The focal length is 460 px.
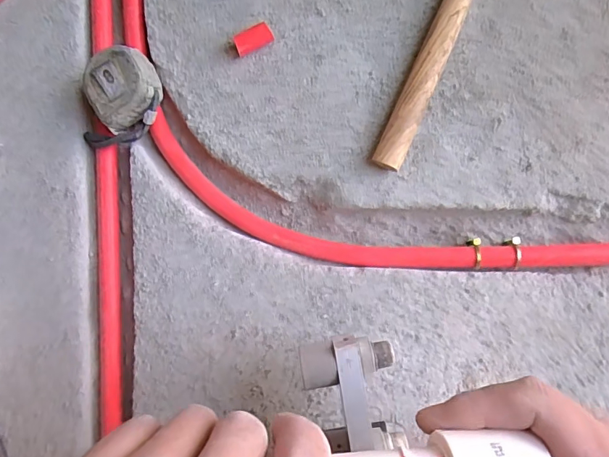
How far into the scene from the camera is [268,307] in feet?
1.444

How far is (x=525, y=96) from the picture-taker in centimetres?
43.6

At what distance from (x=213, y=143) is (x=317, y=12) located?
0.162 m

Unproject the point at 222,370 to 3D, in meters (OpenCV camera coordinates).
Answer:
(-0.079, 0.135, 0.438)

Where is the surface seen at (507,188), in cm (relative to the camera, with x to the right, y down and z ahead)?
(19.3, -3.8, 43.6)

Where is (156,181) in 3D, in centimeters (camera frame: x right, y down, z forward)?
(-14.3, -4.5, 44.6)

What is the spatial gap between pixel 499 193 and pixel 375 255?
0.131 metres

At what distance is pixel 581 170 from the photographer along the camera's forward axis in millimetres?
435

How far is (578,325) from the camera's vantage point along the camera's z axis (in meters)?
0.433

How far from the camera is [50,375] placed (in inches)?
17.37

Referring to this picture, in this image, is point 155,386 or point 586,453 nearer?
point 586,453

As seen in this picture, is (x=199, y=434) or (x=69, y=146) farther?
(x=69, y=146)

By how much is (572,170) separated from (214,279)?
0.356 m

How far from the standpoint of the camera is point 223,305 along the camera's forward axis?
441mm

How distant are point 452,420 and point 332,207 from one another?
28.2cm

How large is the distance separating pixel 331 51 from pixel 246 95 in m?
0.092

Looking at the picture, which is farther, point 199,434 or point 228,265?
point 228,265

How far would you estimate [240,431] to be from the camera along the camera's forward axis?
17.2cm

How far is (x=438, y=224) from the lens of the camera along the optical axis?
46.4 centimetres

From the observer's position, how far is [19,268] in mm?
442

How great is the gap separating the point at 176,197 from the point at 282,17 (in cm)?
20.3
